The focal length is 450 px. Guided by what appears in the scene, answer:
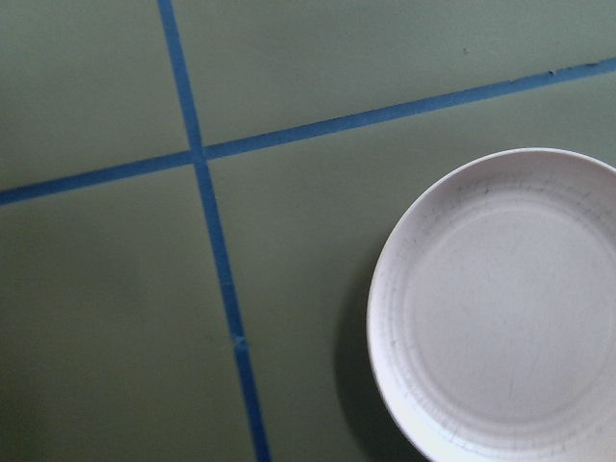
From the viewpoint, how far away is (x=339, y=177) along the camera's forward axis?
0.321m

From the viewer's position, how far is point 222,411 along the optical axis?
1.018 feet

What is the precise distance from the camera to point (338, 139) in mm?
322

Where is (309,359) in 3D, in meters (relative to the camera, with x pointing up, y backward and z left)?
(-0.089, -0.315, -0.001)

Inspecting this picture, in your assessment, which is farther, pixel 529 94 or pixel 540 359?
pixel 529 94

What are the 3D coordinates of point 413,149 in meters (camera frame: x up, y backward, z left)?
(0.060, -0.324, -0.076)

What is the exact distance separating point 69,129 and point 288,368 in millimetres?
228

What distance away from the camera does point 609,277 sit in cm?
31.1

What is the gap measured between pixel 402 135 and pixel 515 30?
0.117m

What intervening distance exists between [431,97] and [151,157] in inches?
8.10

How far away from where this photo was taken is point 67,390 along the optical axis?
306 millimetres

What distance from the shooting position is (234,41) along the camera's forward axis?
1.055 feet

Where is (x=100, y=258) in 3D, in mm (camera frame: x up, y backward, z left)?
(-18, -311, 144)

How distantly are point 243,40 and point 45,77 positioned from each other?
142mm

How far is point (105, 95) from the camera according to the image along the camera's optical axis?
0.316 meters

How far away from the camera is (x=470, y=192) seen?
306 mm

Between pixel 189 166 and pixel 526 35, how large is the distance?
267mm

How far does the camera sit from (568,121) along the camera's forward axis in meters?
0.331

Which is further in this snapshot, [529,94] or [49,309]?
[529,94]

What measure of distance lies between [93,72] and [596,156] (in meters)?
0.370
